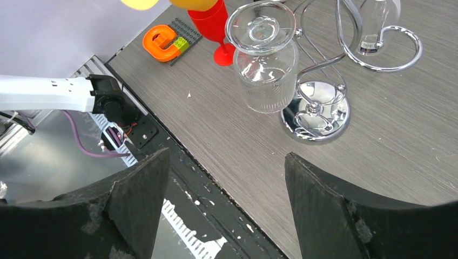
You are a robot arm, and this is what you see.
Distance from the claw tips to the rack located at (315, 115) is estimated at 39 cm.
The red plastic goblet lies ahead of the gripper tips, along the gripper axis, by 40 cm.
I need to move sideways to line up with the red plastic goblet, and the move is 4 cm left.
